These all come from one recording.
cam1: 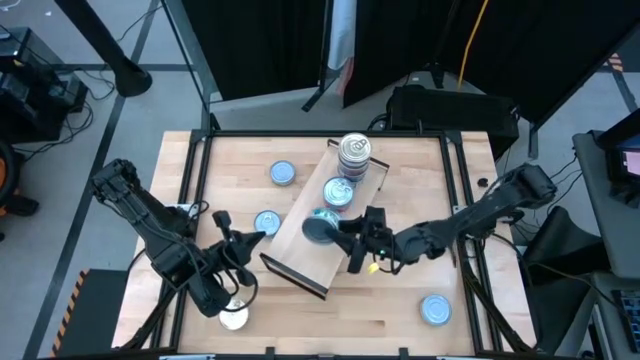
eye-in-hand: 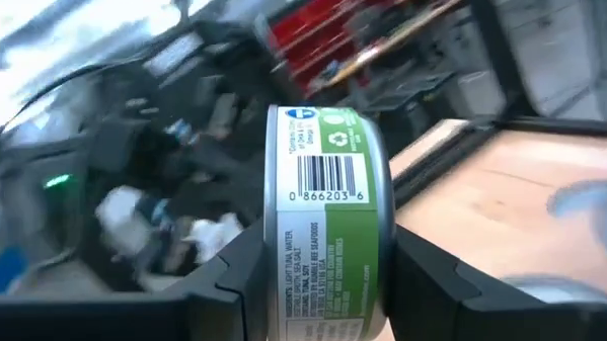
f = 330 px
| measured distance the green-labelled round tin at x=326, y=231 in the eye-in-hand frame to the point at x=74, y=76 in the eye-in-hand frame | 33.1 cm |
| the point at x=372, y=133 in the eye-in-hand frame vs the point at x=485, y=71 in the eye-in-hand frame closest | the point at x=372, y=133 in the eye-in-hand frame |
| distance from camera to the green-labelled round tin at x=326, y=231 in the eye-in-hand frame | 8.0 cm |
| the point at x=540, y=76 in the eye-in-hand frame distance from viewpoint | 253.0 cm |
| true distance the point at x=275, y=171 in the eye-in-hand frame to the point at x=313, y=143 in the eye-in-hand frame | 1.4 cm |
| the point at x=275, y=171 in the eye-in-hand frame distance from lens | 8.5 cm |
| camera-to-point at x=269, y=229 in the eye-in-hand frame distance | 8.1 cm |
